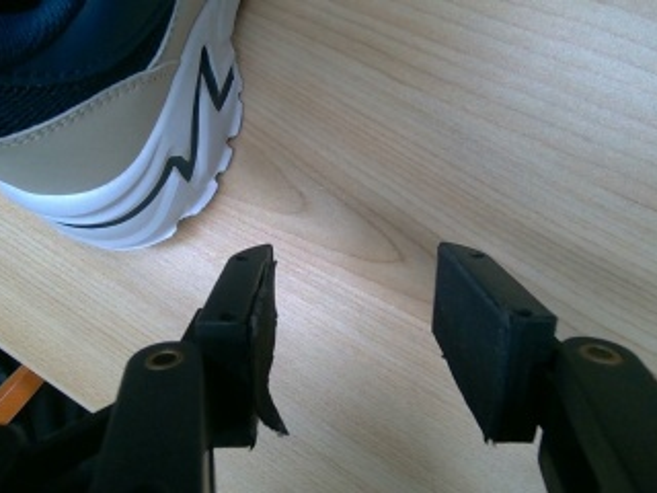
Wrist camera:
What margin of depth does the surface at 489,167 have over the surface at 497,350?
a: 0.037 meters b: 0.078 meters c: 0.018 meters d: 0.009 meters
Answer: b
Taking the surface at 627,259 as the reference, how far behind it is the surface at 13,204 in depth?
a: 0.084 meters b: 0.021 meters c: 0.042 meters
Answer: c
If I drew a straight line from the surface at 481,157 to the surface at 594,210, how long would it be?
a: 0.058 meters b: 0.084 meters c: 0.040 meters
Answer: c
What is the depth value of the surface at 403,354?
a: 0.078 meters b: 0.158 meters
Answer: b
